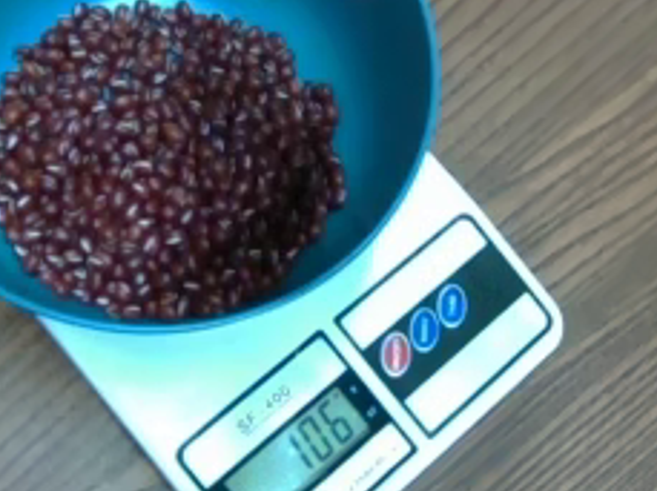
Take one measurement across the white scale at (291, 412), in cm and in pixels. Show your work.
Real size ≈ 15.2 cm
Opposite edges: (156, 467), (478, 208)
Apparent size = √((478 - 156)² + (467 - 208)²) = 413 px
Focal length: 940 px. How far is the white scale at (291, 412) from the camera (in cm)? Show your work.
Depth = focal length × real size / apparent size = 940 × 15.2 / 413 = 34.6 cm
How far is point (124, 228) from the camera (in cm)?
30.0
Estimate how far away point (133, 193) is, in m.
0.304
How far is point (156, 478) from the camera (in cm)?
33.4
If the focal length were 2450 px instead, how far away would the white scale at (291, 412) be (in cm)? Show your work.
Depth = focal length × real size / apparent size = 2450 × 15.2 / 413 = 90.2 cm
